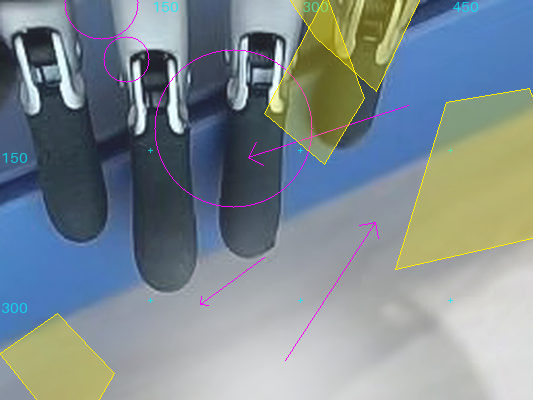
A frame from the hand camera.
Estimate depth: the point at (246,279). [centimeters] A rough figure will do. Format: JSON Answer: {"estimate_cm": 22}
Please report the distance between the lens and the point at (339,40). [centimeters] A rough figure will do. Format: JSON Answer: {"estimate_cm": 17}
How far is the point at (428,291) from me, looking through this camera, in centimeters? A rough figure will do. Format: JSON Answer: {"estimate_cm": 21}
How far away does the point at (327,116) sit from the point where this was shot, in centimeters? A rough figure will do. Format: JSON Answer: {"estimate_cm": 18}
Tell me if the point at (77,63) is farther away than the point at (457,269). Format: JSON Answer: {"estimate": false}
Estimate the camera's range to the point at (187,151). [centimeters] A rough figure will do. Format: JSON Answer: {"estimate_cm": 16}
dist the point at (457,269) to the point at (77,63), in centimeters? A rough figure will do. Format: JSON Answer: {"estimate_cm": 13}
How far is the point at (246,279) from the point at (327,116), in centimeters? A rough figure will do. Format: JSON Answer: {"estimate_cm": 6}
